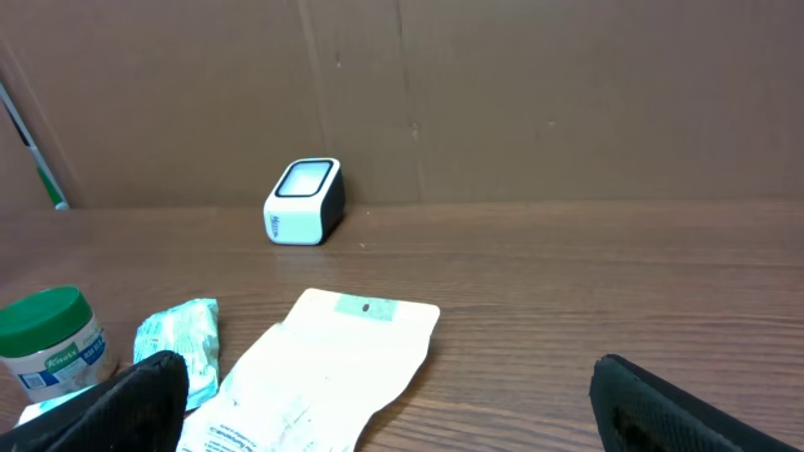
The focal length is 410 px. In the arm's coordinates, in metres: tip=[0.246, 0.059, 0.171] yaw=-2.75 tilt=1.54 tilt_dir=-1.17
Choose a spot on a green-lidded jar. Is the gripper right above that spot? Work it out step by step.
Green-lidded jar: pixel (57, 357)
Where the gripper would land: below the picture
Offset right in the picture ~ -0.297 m
Offset up in the picture ~ 0.172 m
Picture right, in the arm's axes = (cos(yaw), sin(yaw)) = (cos(-2.75), sin(-2.75)) = (-0.924, -0.382)
Picture up, in the arm's axes = (-sin(yaw), cos(yaw)) = (0.382, -0.924)
Move = offset right * picture right + offset up * picture up = -0.297 * (-0.924, -0.382) + 0.172 * (0.382, -0.924) = (0.340, -0.045) m
New position = tip + move = (0.246, 0.059) + (0.340, -0.045) = (0.586, 0.014) m
Distance to move = sqrt(0.340**2 + (-0.045)**2) = 0.343 m
Lined up (within 0.02 m)? 0.343 >= 0.02, so no
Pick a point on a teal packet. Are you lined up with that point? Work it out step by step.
Teal packet: pixel (180, 330)
Where the gripper would land: below the picture
Offset right in the picture ~ -0.224 m
Offset up in the picture ~ 0.219 m
Picture right, in the arm's axes = (cos(yaw), sin(yaw)) = (cos(-2.75), sin(-2.75)) = (-0.924, -0.382)
Picture up, in the arm's axes = (-sin(yaw), cos(yaw)) = (0.382, -0.924)
Move = offset right * picture right + offset up * picture up = -0.224 * (-0.924, -0.382) + 0.219 * (0.382, -0.924) = (0.291, -0.117) m
New position = tip + move = (0.246, 0.059) + (0.291, -0.117) = (0.537, -0.058) m
Distance to move = sqrt(0.291**2 + (-0.117)**2) = 0.314 m
Lined up (within 0.02 m)? 0.314 >= 0.02, so no
